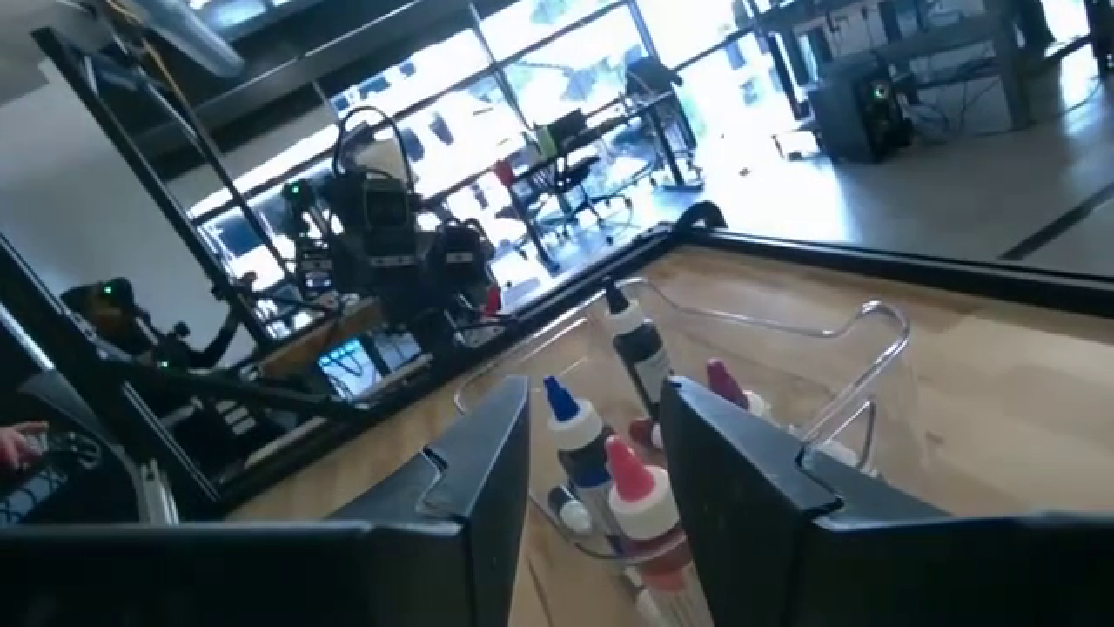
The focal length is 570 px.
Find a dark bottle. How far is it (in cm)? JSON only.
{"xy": [636, 338], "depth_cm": 40.8}
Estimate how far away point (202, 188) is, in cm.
350.9
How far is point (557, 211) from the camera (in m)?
4.233
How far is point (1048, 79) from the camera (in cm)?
286.3
